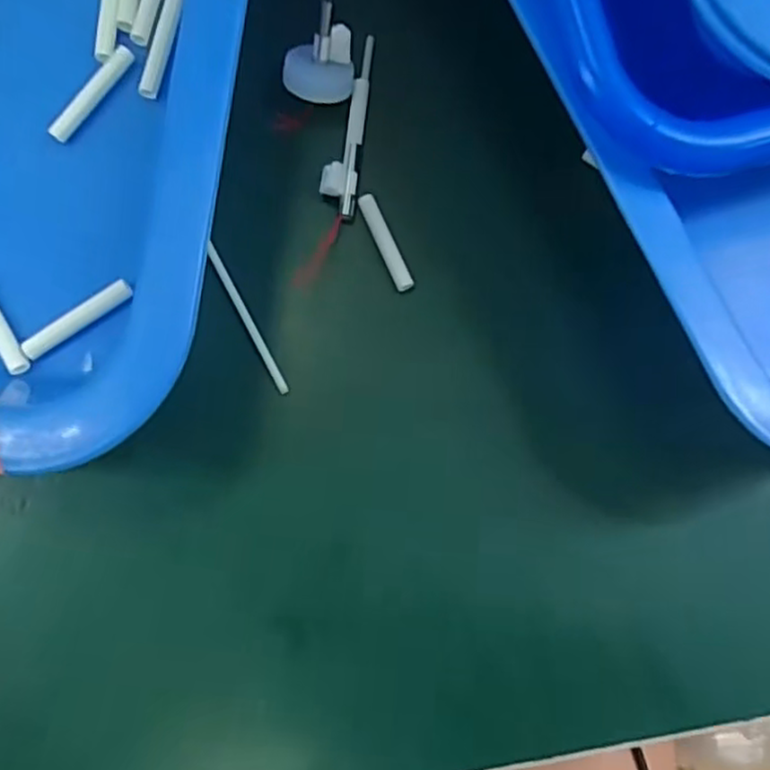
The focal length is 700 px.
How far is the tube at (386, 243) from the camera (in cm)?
20.6
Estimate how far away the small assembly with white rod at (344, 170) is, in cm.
21.1
